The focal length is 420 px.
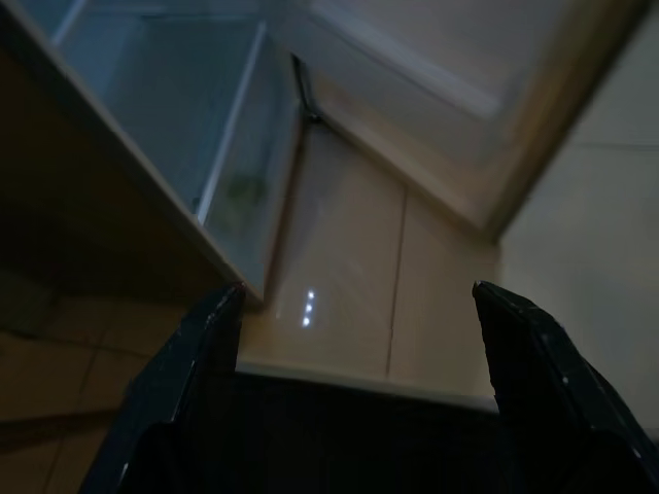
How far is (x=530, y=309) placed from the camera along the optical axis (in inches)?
3.43

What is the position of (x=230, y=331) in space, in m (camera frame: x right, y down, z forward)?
(-0.023, 0.019, 0.093)

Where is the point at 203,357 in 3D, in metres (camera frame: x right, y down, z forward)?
(-0.023, 0.020, 0.075)

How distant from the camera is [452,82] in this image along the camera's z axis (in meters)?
0.33

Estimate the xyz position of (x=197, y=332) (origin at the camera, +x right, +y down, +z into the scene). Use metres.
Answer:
(-0.026, 0.016, 0.079)

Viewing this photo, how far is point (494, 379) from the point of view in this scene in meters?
0.10

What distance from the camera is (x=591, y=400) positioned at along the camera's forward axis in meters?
0.07

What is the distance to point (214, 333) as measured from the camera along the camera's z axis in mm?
82

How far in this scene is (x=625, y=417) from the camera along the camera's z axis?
0.215 feet

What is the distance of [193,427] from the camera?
7.0 cm

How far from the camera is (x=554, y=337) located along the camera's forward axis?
78 millimetres

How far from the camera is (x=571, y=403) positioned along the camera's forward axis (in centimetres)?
6.8
